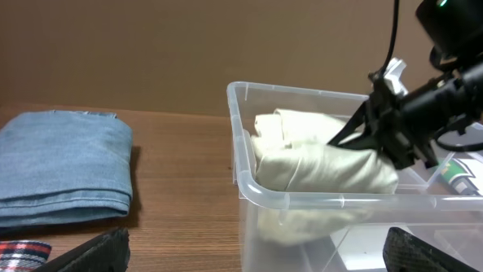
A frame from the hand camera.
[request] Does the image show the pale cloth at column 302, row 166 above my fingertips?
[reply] yes
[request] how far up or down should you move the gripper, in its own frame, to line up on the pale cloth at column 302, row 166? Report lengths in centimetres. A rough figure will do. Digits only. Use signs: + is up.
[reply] -7
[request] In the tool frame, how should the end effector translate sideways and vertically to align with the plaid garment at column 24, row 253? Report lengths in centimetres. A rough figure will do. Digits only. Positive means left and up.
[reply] [19, -10]
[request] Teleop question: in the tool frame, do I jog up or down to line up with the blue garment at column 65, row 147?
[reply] down
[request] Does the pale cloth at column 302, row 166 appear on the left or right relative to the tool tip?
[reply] right
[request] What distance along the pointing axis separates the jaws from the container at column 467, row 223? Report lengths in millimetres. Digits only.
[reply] 114
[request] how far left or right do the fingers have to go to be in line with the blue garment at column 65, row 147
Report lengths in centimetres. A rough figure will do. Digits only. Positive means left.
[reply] 25
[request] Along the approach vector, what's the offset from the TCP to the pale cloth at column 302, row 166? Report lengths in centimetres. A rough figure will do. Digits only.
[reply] 17
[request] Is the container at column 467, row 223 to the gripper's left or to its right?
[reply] right
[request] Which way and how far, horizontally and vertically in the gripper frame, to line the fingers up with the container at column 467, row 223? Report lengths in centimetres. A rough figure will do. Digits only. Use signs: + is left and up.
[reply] [-19, -10]
